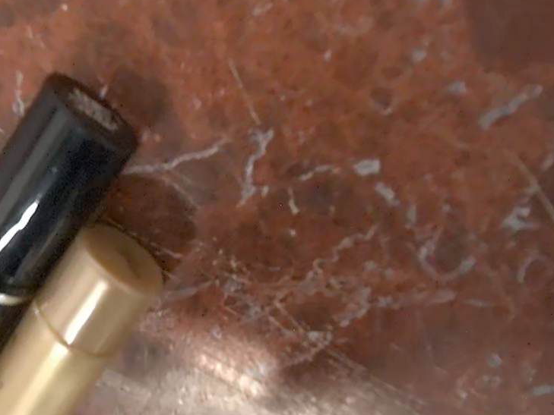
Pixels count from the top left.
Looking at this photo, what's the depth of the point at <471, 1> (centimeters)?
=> 9.6
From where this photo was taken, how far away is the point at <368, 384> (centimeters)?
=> 11.3
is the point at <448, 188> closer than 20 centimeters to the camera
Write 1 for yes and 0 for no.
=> 1
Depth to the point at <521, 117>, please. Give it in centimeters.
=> 10.1
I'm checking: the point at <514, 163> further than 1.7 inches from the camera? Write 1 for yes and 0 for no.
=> 1
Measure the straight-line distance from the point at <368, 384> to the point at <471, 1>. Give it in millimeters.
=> 69
